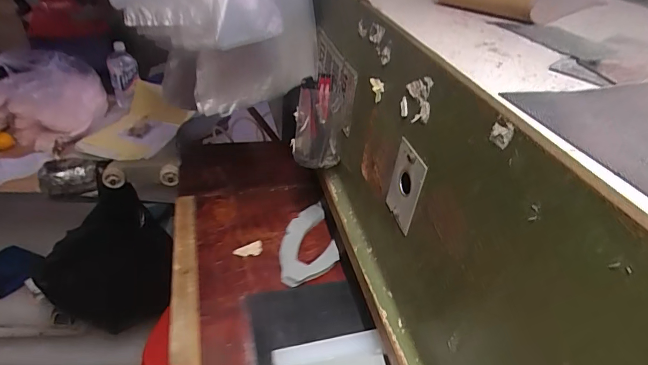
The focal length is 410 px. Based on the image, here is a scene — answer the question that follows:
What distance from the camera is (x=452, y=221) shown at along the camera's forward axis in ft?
1.191

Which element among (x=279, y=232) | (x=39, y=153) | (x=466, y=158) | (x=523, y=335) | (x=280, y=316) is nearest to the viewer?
(x=523, y=335)

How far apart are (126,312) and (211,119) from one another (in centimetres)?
54.9

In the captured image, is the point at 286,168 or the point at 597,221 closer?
the point at 597,221

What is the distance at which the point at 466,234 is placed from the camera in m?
0.343

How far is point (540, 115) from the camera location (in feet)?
0.967

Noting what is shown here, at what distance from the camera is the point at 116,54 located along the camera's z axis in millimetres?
1197

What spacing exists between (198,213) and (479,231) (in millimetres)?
490

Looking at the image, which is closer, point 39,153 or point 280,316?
point 280,316

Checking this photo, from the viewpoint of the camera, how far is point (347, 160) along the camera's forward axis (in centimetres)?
63.3

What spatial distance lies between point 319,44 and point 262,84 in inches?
5.65

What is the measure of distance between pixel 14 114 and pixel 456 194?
1.164m

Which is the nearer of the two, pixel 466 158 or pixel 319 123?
pixel 466 158

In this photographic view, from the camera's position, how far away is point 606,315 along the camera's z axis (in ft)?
0.723

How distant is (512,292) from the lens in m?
0.296

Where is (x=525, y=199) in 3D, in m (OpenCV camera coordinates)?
(0.134, 0.012, 0.270)

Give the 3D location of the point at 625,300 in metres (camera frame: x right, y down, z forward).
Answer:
(0.154, 0.061, 0.208)

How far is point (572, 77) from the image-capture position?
373 millimetres

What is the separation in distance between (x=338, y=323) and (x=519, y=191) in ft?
1.078

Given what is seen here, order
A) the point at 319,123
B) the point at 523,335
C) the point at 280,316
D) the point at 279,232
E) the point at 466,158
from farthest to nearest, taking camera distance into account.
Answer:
the point at 279,232 > the point at 319,123 > the point at 280,316 > the point at 466,158 > the point at 523,335

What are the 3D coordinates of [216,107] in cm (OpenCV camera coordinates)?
(-17.1, -12.0, 64.7)

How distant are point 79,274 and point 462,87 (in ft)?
3.137

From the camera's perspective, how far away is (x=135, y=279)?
3.080ft
